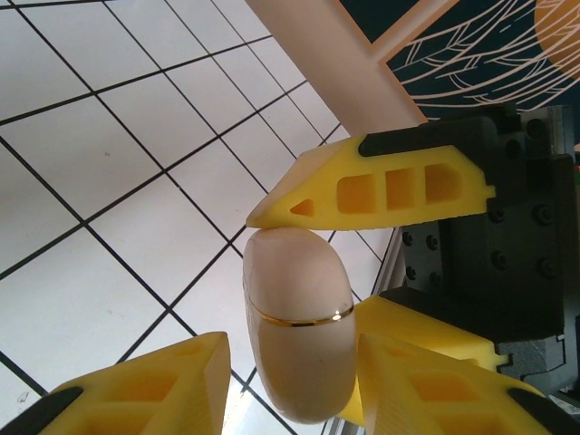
- farther from lens, point 481,120 or point 499,68: Point 499,68.
- farther from lens, point 540,330 or point 153,201: Point 153,201.
- farther from lens, point 440,66 or point 111,293: Point 440,66.
- camera depth of point 106,359: 26 centimetres.
